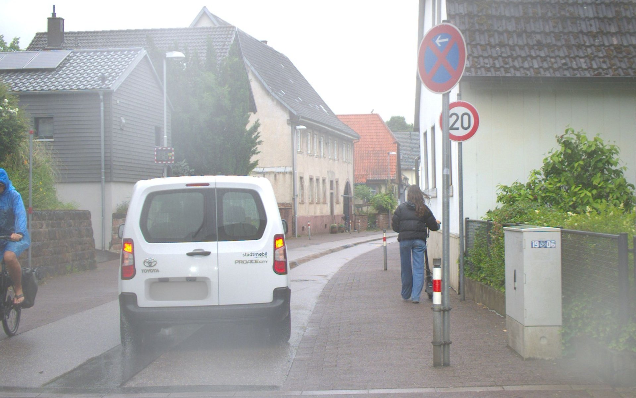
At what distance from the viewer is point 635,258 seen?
8.35 metres

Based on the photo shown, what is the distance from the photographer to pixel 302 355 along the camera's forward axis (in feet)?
35.4

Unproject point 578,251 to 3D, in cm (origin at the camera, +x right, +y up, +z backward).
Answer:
(238, -50, -1029)

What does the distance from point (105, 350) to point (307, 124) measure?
54.9 meters

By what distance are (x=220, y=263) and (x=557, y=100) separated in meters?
8.19

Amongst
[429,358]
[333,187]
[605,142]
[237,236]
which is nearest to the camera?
[429,358]

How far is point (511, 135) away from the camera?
57.6 feet

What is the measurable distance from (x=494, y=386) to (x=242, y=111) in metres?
37.5

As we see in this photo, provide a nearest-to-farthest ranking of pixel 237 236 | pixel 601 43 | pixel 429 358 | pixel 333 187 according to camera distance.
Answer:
pixel 429 358, pixel 237 236, pixel 601 43, pixel 333 187

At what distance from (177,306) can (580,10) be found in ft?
33.0

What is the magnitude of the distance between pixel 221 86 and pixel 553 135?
27.2 metres

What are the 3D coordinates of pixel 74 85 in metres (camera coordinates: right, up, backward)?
(-7.59, 3.41, -35.71)

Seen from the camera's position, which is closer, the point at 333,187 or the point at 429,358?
the point at 429,358

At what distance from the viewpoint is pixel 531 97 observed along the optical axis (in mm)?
17530

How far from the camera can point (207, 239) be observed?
36.6 feet

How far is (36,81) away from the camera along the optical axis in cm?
3650

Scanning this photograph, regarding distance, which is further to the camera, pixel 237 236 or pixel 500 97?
pixel 500 97

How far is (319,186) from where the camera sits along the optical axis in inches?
2730

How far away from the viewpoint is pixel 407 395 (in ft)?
25.9

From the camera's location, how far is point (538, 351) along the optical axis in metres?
9.60

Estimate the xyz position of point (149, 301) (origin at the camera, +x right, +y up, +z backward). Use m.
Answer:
(-1.64, -1.04, -11.14)

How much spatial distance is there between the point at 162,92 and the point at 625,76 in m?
24.7

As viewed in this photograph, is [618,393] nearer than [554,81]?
Yes
